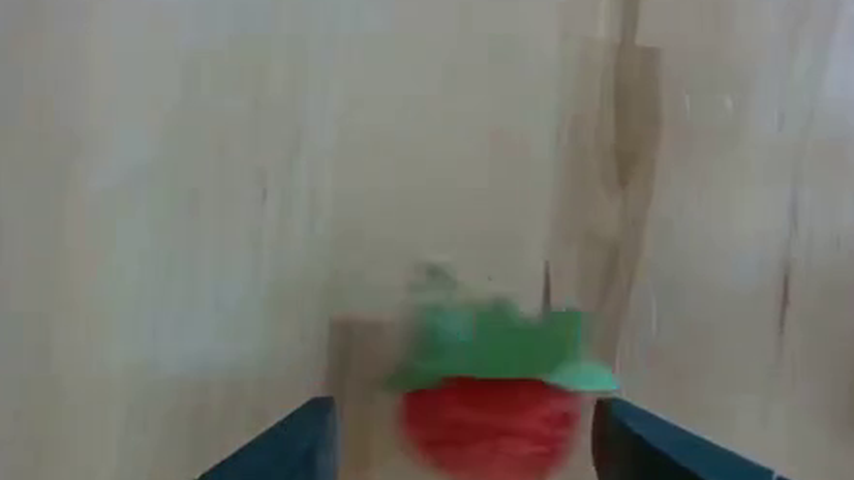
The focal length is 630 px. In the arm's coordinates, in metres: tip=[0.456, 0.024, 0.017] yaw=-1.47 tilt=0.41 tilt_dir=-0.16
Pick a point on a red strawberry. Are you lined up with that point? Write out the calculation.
Red strawberry: pixel (488, 415)
Going straight down, the gripper lands at: (474, 417)
Gap right in the picture ~ 0.003 m
Gap up in the picture ~ 0.001 m
Picture right, in the arm's axes = (cos(yaw), sin(yaw)) = (cos(-1.47), sin(-1.47)) = (0.101, -0.995)
Picture up, in the arm's axes = (-sin(yaw), cos(yaw)) = (0.995, 0.101)
Move = gap right * picture right + gap up * picture up = 0.003 * (0.101, -0.995) + 0.001 * (0.995, 0.101) = (0.001, -0.003) m
Goal = tip + move = (0.456, 0.024) + (0.001, -0.003) = (0.457, 0.021) m
Distance to move = sqrt(0.001**2 + (-0.003)**2) = 0.003 m
Lined up (within 0.02 m)? 0.003 < 0.02, so yes
